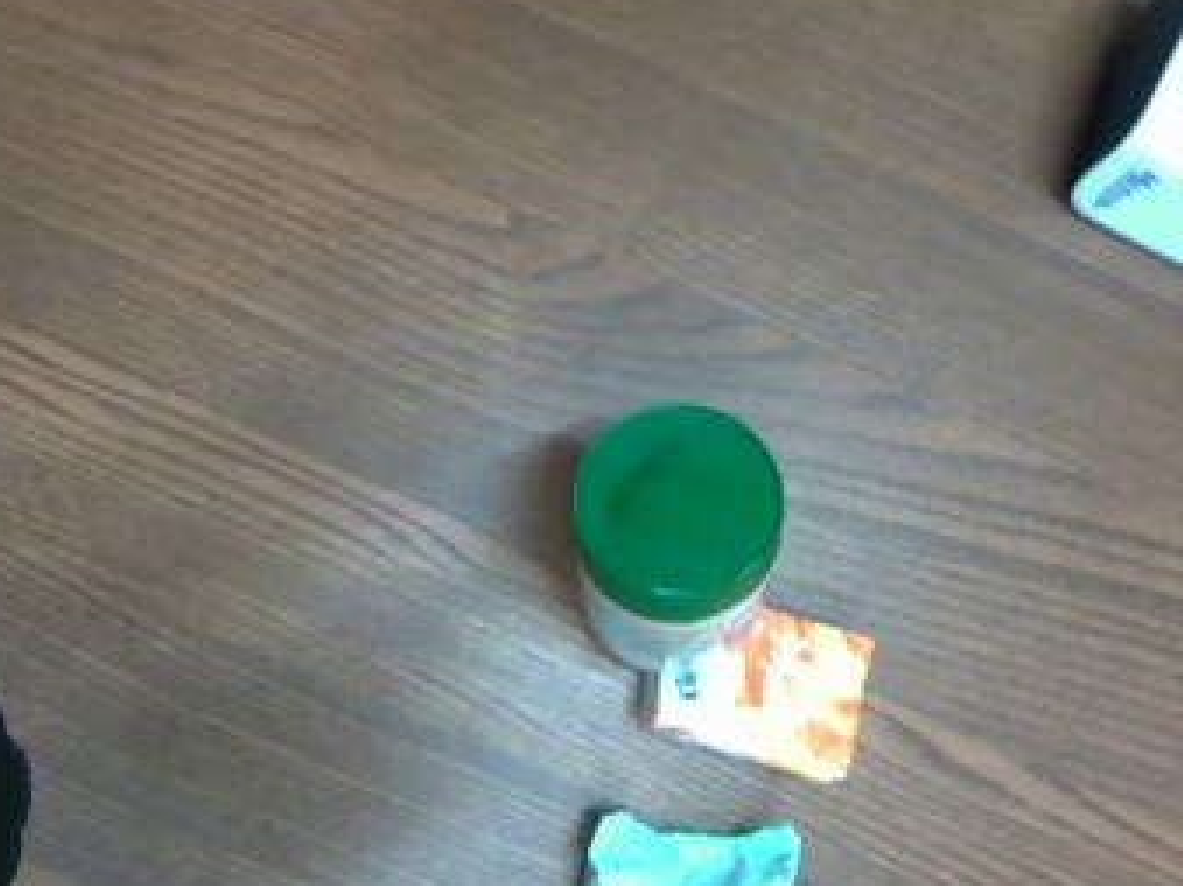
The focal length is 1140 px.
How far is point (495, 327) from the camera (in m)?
0.447
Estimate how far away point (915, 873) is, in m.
0.426
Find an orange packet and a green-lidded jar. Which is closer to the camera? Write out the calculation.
Orange packet: pixel (757, 695), depth ~ 40.5 cm
Green-lidded jar: pixel (680, 481), depth ~ 35.5 cm
Compare the depths: 35.5 < 40.5
Answer: green-lidded jar
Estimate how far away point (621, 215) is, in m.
0.468
